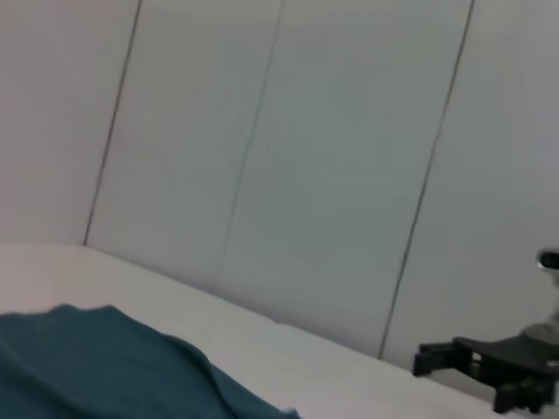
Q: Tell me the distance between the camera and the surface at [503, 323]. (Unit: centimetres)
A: Approx. 87.2 cm.
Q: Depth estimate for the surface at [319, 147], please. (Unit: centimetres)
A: Approx. 105.5 cm.
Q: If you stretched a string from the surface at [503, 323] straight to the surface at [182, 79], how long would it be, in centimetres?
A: Approx. 83.9 cm.
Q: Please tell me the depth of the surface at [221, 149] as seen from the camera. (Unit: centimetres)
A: Approx. 116.5 cm.
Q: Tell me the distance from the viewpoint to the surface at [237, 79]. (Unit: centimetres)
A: Approx. 116.2 cm.
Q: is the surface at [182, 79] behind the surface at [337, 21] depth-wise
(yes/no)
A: Yes.
